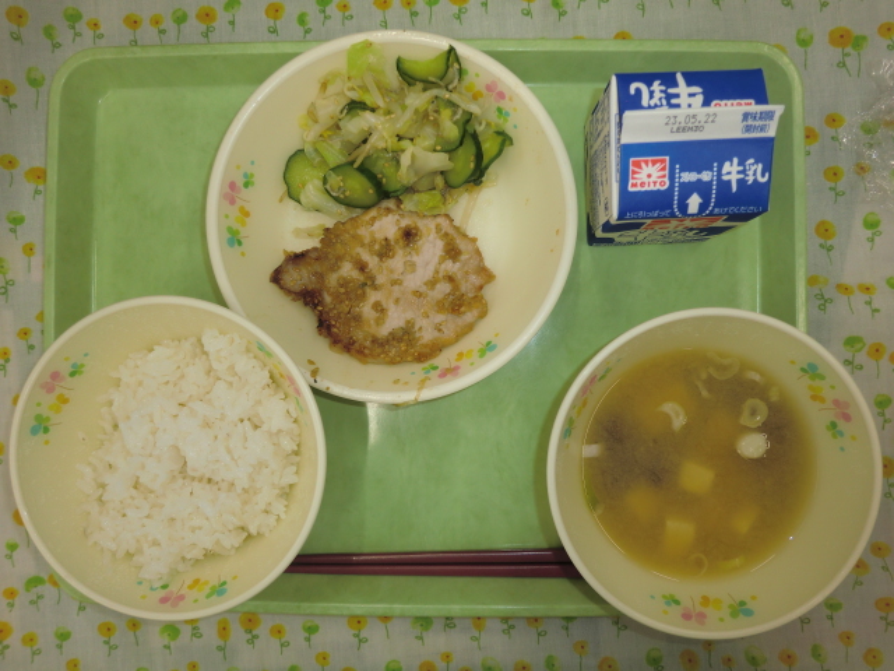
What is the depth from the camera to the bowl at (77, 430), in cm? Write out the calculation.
Edge pixels: (167, 295), (167, 620)
Physical size parallel to the image plane ≈ 14.6 cm
Size in the image = 620 - 295 = 325 px
Focal length ≈ 670 px
Distance from the camera = focal length * physical size / size in the image = 670 * 14.6 / 325 = 30.1 cm
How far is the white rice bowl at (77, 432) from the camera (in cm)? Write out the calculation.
Edge pixels: (168, 295), (168, 620)
Physical size parallel to the image plane ≈ 14.6 cm
Size in the image = 620 - 295 = 325 px
Distance from the camera = focal length * physical size / size in the image = 670 * 14.6 / 325 = 30.1 cm
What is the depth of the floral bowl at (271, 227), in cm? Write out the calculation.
Edge pixels: (204, 215), (577, 215)
Physical size parallel to the image plane ≈ 17.3 cm
Size in the image = 577 - 204 = 373 px
Distance from the camera = focal length * physical size / size in the image = 670 * 17.3 / 373 = 31.1 cm
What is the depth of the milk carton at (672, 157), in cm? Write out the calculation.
Edge pixels: (584, 157), (773, 157)
Physical size parallel to the image plane ≈ 7.9 cm
Size in the image = 773 - 584 = 189 px
Distance from the camera = focal length * physical size / size in the image = 670 * 7.9 / 189 = 28.0 cm
